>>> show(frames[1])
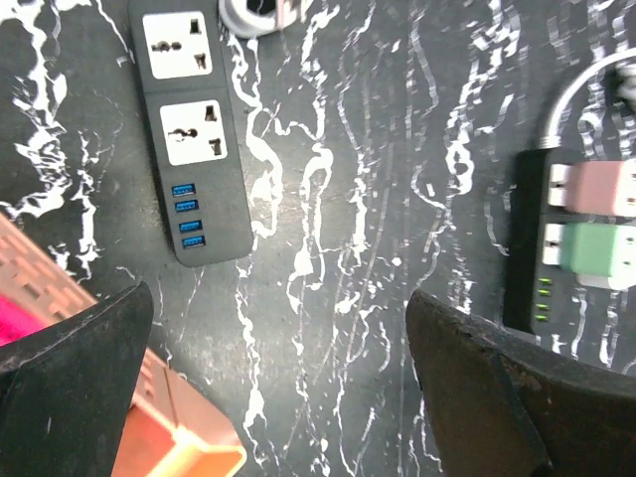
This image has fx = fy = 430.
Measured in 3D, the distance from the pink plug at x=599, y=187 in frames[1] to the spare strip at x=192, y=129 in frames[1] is 31 cm.
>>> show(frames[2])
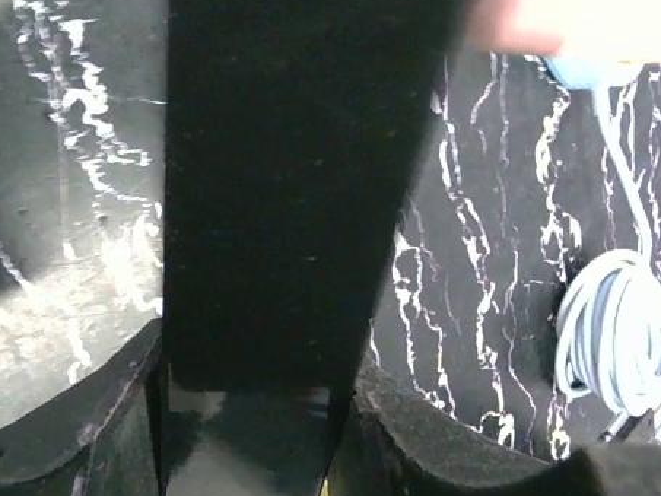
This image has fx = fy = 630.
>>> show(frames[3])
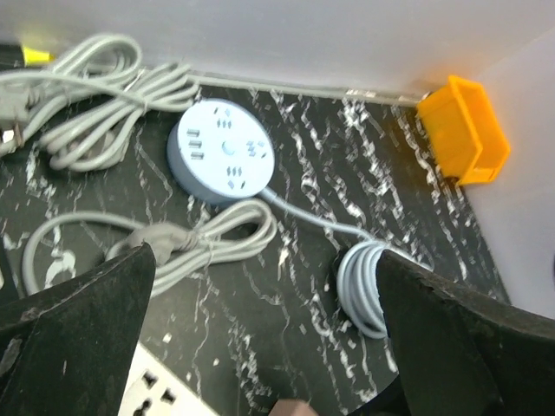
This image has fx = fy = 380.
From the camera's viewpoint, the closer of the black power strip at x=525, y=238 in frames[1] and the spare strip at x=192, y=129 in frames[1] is the spare strip.
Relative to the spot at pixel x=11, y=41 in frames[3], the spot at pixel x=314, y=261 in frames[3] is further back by 11 cm.
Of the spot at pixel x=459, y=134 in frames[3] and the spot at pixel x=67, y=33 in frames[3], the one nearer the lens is the spot at pixel x=67, y=33 in frames[3].
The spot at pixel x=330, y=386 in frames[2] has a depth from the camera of 10 cm.
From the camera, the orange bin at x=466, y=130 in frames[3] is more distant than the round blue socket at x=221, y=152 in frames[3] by 25 cm.
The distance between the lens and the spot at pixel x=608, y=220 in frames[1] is 43 cm.
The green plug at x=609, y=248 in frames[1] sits 34 cm from the camera.
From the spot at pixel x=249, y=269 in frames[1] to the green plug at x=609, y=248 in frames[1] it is 27 cm.
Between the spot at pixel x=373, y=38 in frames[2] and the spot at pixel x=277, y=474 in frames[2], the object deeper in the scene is the spot at pixel x=277, y=474 in frames[2].
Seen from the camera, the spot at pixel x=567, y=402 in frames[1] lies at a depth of 7 cm.
